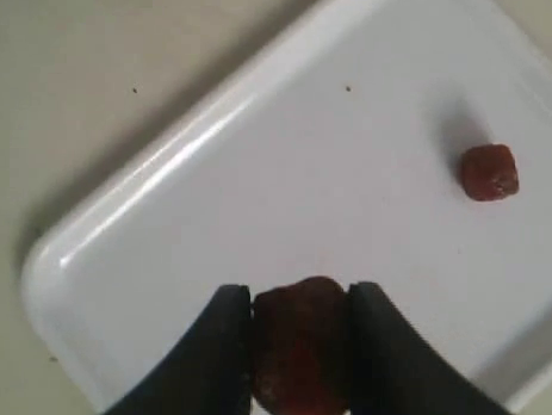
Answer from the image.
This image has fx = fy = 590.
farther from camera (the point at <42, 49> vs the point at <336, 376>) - The point at <42, 49>.
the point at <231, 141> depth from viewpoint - 28.3 centimetres.
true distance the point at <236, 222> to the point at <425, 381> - 20.4 centimetres.
